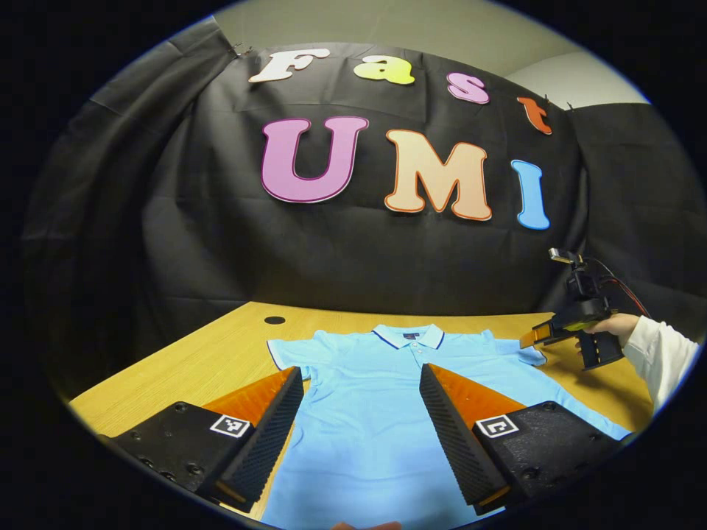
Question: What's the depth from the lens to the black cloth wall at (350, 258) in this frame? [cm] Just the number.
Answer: 62.0

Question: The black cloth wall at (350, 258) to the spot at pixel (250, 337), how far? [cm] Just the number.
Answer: 33.7

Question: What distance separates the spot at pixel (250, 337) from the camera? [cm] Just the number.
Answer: 42.2

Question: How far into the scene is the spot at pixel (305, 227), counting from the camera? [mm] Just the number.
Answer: 609

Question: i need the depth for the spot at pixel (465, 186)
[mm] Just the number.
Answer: 583

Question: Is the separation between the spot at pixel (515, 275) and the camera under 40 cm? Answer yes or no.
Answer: No

